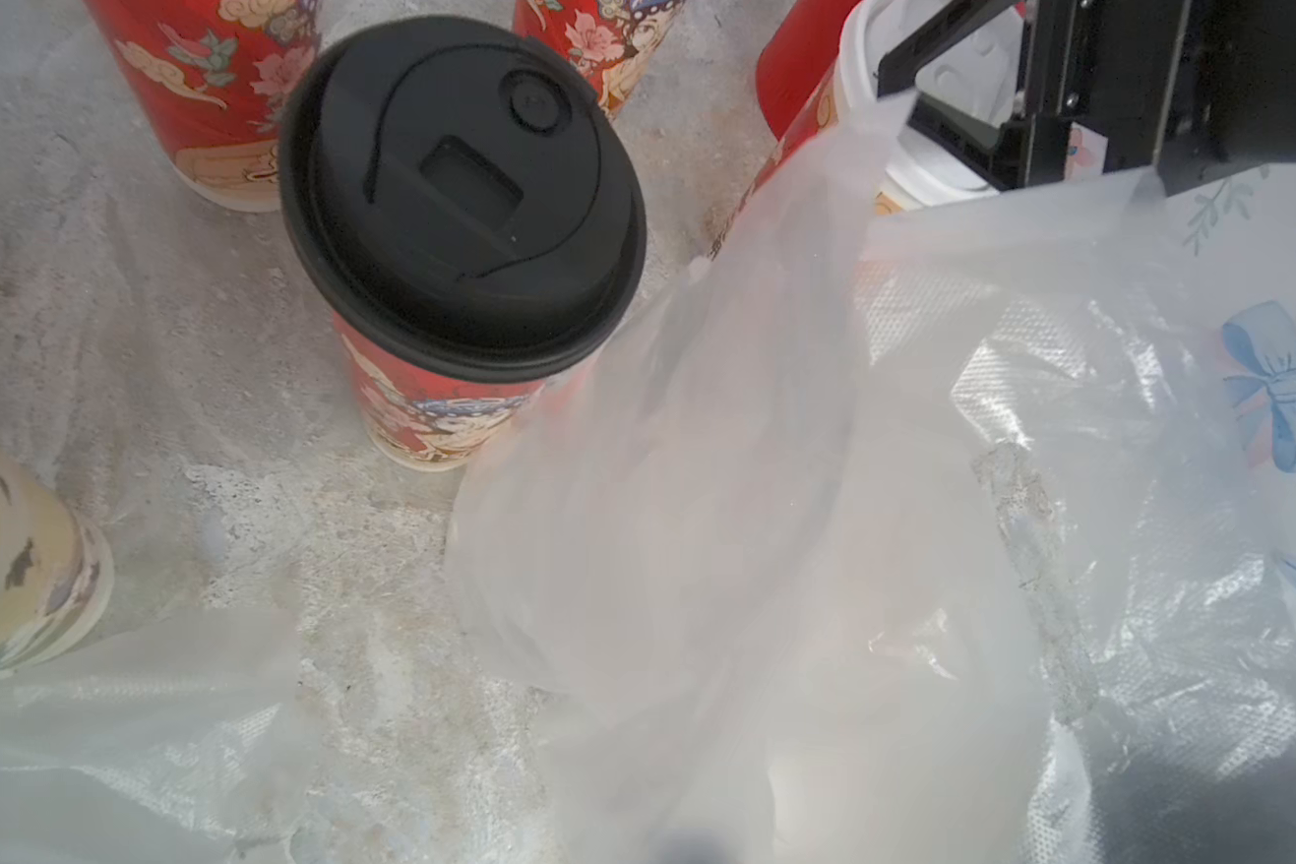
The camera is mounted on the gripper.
1. Find the true width of the black-lidded cup. I need it in cm. Reply in plain English.
8.0 cm or so.
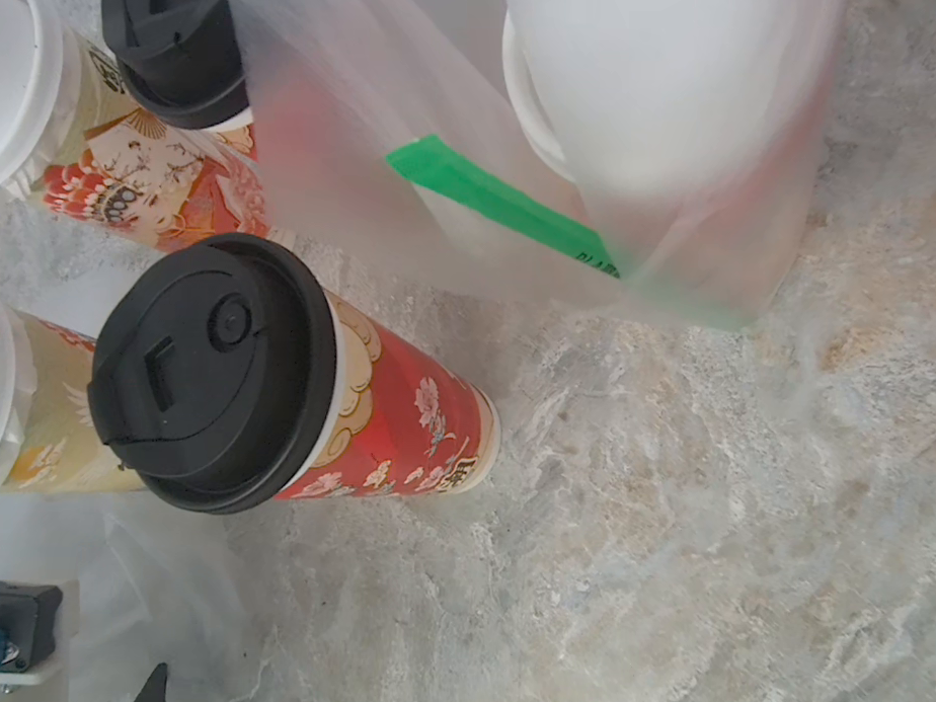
2. Find the true width of the lid near (215, 346). I need it in cm. Reply in plain English.
8.3 cm or so.
